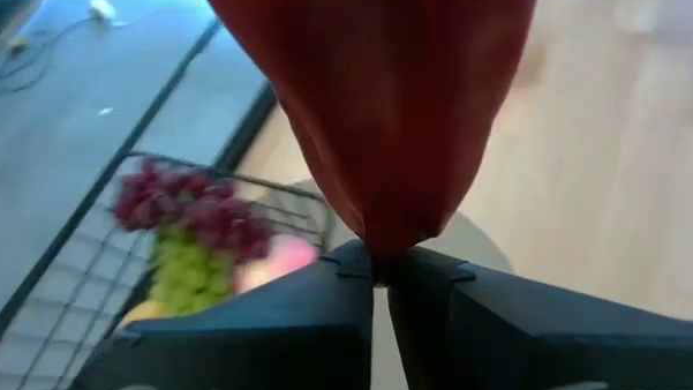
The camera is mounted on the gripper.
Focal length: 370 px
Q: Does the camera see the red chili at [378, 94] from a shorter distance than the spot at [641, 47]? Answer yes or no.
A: Yes
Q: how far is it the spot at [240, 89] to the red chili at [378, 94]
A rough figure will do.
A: Around 1.86 meters
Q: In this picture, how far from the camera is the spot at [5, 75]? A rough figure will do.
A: Around 2.27 meters
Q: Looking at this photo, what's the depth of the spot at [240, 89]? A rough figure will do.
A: Around 1.79 meters
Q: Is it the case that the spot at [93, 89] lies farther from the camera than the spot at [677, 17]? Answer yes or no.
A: Yes
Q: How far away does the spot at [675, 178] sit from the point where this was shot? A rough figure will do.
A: Around 0.35 meters
